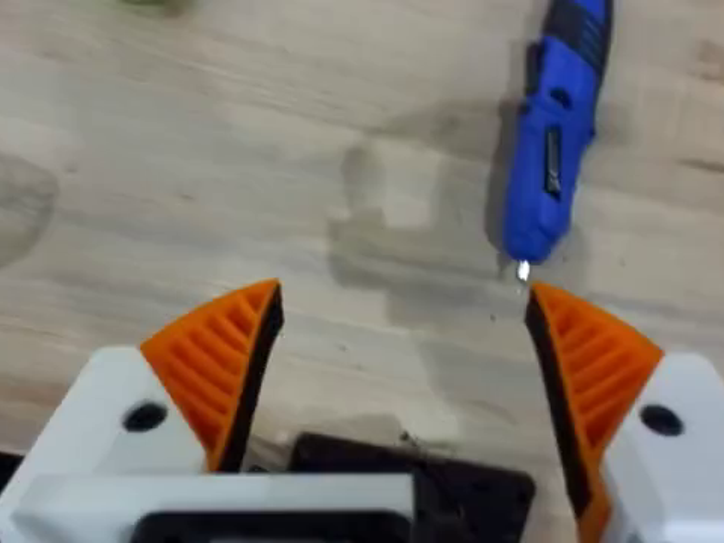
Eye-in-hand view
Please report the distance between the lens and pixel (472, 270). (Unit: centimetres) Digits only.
42.2
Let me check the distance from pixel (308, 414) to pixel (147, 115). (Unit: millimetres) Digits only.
259
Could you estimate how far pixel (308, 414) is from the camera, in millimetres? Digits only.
453
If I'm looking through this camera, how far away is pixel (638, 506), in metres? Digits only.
0.098
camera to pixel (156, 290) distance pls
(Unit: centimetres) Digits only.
43.4
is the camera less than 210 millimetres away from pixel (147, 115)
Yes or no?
No.
